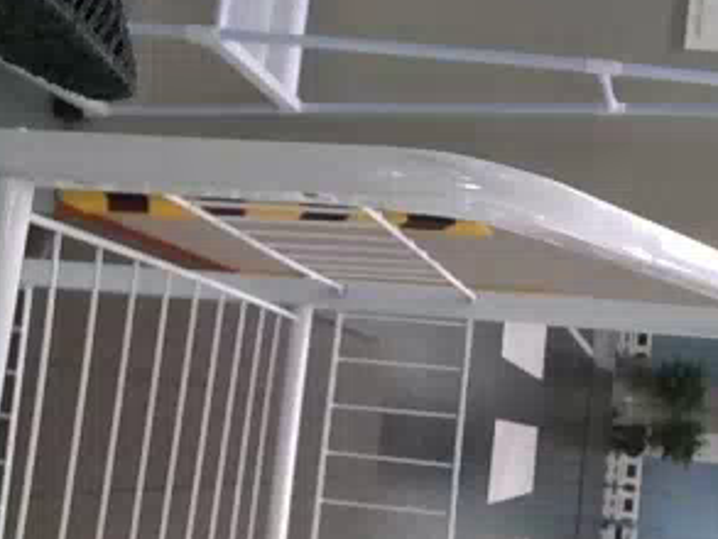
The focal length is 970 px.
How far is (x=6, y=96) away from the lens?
5.728 ft

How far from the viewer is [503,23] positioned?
1664 millimetres

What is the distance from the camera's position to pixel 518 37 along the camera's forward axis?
5.413ft

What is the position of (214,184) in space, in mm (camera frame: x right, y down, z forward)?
(-41, -25, 297)

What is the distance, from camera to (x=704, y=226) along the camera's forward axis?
1.481m

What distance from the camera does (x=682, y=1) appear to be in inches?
61.67

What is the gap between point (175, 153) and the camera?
30.1cm

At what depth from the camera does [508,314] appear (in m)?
0.523

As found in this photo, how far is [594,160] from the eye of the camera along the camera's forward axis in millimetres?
1561

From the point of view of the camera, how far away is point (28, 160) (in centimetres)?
31.5
